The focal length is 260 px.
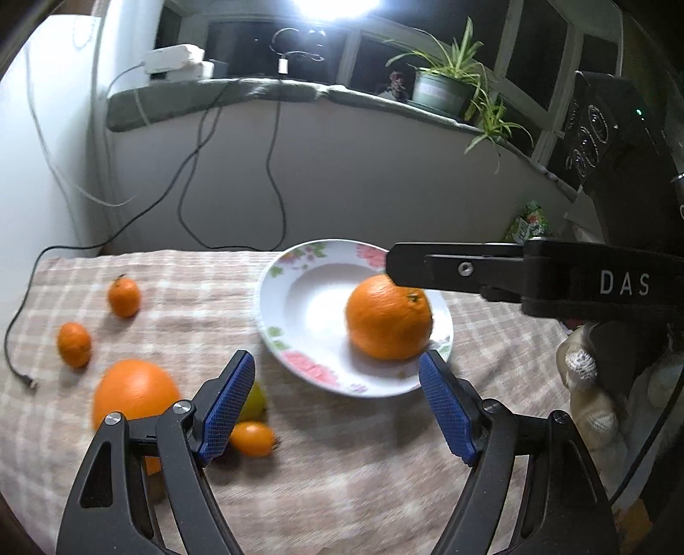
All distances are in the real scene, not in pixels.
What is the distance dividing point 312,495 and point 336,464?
1.16 inches

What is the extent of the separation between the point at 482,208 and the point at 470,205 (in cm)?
5.8

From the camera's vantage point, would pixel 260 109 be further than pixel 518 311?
Yes

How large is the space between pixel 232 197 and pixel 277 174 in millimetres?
104

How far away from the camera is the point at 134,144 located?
1.121 feet

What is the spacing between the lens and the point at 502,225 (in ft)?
2.49

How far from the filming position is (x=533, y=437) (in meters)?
0.05

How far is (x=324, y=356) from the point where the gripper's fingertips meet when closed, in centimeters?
7.9

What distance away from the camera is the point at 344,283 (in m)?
0.28

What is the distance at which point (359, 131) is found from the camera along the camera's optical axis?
1.530 ft

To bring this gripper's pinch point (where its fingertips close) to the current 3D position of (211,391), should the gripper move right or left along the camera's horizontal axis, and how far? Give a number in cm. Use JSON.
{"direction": "left", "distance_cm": 4.6}

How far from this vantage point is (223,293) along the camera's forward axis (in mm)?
245

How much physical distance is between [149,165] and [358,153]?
1.421 ft

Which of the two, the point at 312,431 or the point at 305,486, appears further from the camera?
the point at 312,431

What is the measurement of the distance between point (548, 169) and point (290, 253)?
2.22 m

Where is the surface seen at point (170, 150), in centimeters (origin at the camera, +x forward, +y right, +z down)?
(38.3, -32.0, -25.7)

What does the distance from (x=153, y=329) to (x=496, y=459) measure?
0.26 meters

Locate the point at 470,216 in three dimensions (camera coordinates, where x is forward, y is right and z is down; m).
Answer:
(0.697, 0.395, -0.201)

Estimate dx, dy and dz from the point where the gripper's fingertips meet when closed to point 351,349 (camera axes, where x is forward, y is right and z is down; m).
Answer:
(0.090, 0.012, 0.022)

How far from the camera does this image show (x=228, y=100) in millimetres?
353

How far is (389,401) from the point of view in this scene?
197 mm

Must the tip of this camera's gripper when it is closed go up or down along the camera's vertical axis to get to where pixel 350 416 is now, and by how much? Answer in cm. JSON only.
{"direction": "down", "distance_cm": 6.6}

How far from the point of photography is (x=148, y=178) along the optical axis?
403 millimetres

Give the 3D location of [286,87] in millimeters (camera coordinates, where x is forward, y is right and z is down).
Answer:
(367, -92, -351)

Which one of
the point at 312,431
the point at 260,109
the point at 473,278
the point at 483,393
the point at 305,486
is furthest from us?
the point at 260,109

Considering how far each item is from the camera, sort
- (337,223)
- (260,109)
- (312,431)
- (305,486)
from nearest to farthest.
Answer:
1. (305,486)
2. (312,431)
3. (260,109)
4. (337,223)

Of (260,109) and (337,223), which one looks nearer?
(260,109)
